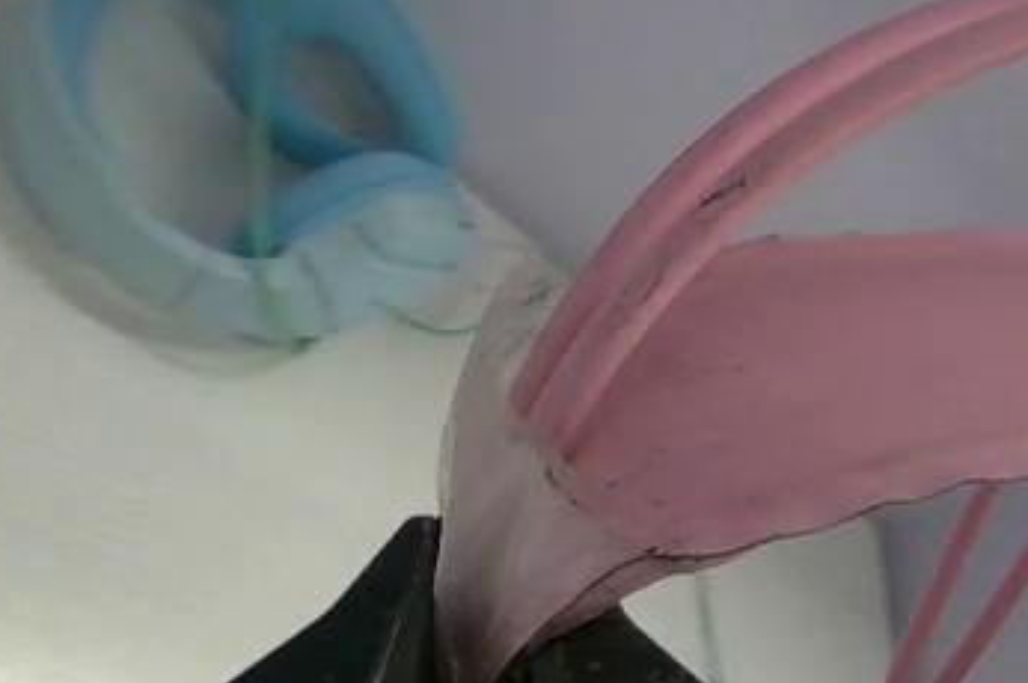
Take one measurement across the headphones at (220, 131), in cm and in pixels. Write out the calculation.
True span ≈ 18.6 cm
Edge pixels: (5, 67), (463, 205)
Span in pixels = √((463 - 5)² + (205 - 67)²) = 478 px
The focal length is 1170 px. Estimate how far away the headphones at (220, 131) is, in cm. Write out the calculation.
Distance = focal length · true span / span in pixels = 1170 · 18.6 / 478 = 45.5 cm
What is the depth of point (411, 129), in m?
0.533
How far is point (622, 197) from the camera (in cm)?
69.1
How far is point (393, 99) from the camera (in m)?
0.525
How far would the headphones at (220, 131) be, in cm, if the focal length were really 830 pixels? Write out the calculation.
Distance = focal length · true span / span in pixels = 830 · 18.6 / 478 = 32.3 cm
